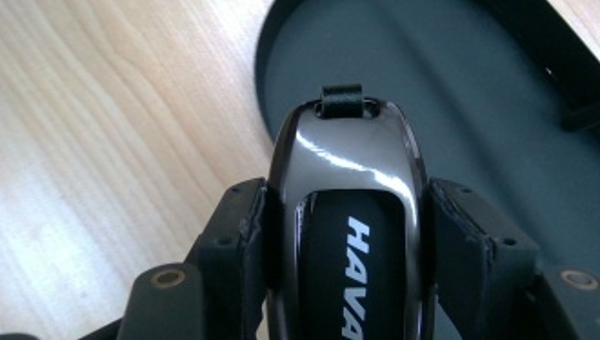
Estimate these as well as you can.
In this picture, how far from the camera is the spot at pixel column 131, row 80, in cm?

23.1

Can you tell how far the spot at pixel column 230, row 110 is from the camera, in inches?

8.9

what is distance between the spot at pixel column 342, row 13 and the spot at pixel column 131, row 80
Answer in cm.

12.7

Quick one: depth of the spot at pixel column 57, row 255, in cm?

21.9

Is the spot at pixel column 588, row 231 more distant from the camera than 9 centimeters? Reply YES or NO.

YES

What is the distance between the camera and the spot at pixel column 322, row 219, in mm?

86

